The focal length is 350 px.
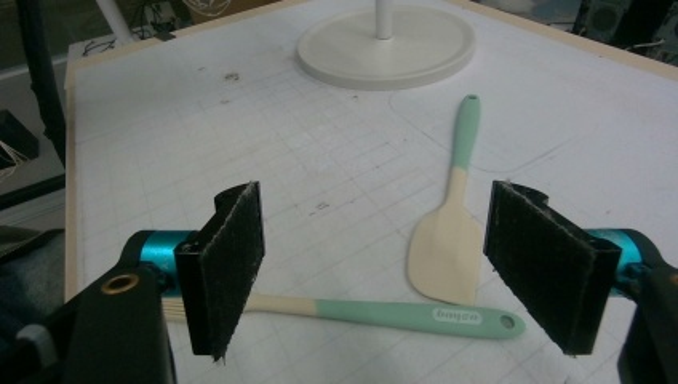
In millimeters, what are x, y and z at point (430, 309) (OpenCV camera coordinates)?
(48, 61, 179)

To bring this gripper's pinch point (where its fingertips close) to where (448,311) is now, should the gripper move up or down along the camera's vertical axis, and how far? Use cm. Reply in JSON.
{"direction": "down", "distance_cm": 5.3}

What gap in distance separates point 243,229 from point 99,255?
200 mm

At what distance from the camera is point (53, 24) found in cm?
204.8

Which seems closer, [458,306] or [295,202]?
[458,306]

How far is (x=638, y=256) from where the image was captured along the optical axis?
0.069 m

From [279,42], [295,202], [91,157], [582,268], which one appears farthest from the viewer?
[279,42]

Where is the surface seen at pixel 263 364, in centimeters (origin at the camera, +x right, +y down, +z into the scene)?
(-3.8, 8.7, 17.5)

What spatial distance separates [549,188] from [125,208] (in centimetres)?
30.8

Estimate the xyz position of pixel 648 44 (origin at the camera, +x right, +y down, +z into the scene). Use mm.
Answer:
(1127, -537, 1257)

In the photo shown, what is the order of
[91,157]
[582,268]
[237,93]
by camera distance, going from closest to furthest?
[582,268] < [91,157] < [237,93]

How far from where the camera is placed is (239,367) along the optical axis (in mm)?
175

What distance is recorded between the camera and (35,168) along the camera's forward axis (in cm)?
138.0

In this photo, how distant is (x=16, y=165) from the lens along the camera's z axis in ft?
4.627

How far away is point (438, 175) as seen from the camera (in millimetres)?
256

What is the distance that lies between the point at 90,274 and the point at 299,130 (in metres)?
0.189

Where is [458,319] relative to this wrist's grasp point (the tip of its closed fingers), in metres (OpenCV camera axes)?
(0.051, 0.056, 0.061)

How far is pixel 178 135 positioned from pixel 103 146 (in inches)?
2.85

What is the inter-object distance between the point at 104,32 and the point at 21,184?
51.42 inches

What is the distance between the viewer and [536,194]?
0.288 feet

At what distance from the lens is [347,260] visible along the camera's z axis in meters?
0.212

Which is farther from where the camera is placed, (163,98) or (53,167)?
(53,167)

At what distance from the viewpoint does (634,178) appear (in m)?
0.236

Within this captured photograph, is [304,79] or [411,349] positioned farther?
[304,79]

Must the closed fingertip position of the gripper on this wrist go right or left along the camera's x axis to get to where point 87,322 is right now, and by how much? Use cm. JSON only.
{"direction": "left", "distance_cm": 4.8}

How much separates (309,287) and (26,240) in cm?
35.7

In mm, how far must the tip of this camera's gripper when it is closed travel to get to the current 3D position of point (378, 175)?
152
